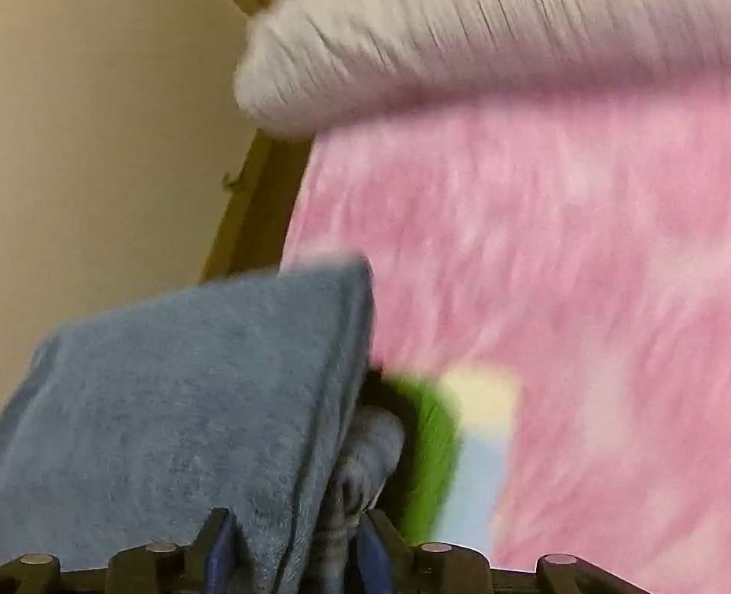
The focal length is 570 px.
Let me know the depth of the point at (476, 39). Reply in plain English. The depth of the point at (476, 39) is 491 millimetres.
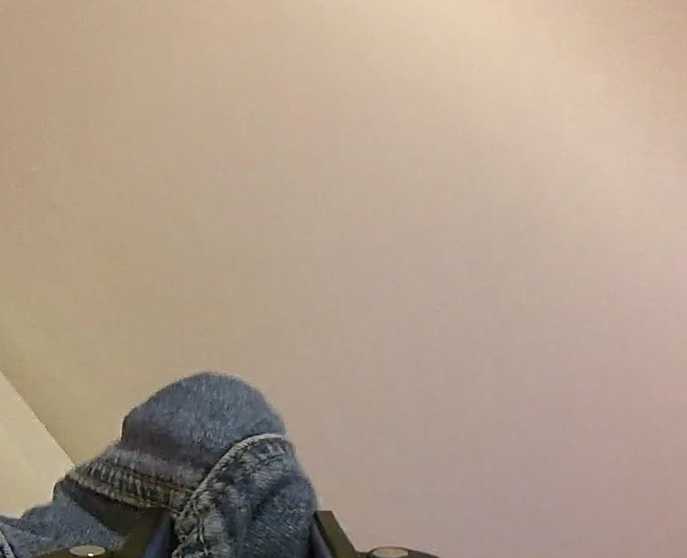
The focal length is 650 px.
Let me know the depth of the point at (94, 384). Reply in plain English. The depth of the point at (94, 384) is 893 millimetres.
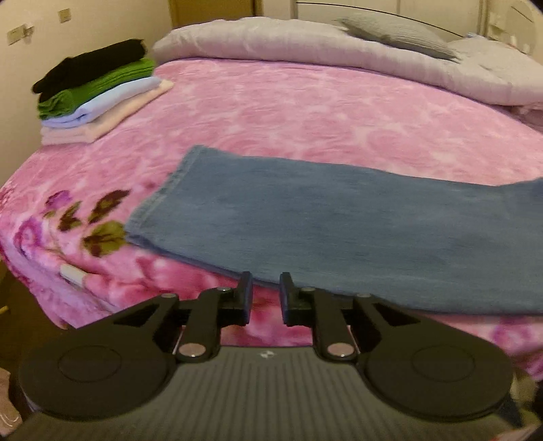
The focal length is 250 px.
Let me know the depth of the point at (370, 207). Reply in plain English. The depth of the point at (370, 207) is 255 millimetres.
